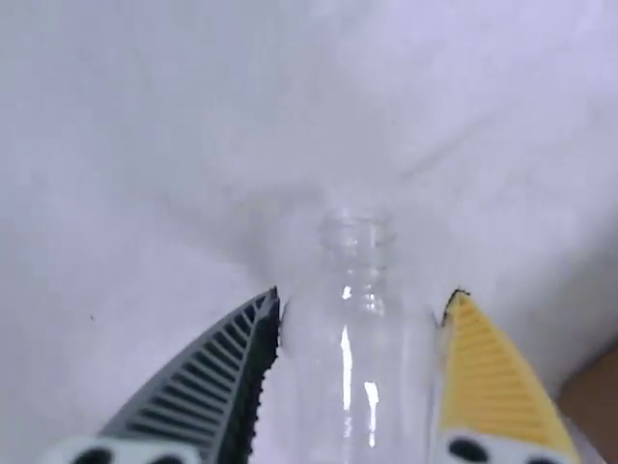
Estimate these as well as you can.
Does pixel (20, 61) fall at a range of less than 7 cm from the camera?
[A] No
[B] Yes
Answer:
A
